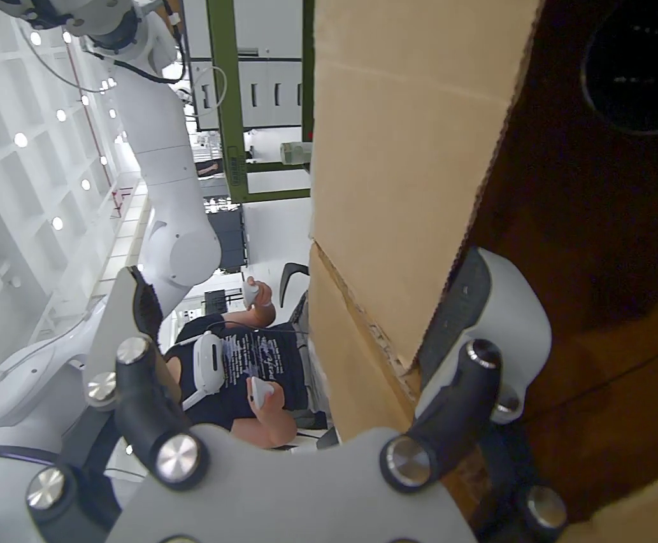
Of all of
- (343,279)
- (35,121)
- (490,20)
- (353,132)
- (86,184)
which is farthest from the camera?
(86,184)

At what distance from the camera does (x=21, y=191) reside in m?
4.334

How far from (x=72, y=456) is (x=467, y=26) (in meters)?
0.136

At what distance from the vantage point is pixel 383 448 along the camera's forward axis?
0.197ft

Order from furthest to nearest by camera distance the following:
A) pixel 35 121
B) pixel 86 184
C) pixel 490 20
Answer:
pixel 86 184 > pixel 35 121 > pixel 490 20

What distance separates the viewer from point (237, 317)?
1017 mm

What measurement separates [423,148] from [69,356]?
0.496 metres

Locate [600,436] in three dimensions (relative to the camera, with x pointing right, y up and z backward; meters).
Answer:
(0.106, -0.064, -0.118)

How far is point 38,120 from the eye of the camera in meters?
4.577

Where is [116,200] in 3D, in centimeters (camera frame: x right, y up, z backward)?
(-466.8, 154.1, -612.0)

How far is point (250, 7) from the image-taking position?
52.24 inches

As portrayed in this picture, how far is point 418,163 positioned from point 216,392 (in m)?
0.916

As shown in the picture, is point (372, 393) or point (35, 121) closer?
point (372, 393)

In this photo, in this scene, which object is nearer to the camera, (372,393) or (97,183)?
(372,393)

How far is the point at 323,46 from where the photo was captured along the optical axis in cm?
13.3

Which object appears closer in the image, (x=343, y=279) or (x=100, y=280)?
(x=343, y=279)

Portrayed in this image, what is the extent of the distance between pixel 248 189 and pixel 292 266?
0.324 meters

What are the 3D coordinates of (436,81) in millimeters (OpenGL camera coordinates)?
(30, 53, -82)

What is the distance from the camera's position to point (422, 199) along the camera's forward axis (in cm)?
10.2

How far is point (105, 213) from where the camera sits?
19.285 feet

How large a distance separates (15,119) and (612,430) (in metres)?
7.078

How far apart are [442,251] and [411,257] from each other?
0.056 ft

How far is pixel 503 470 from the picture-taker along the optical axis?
74 mm
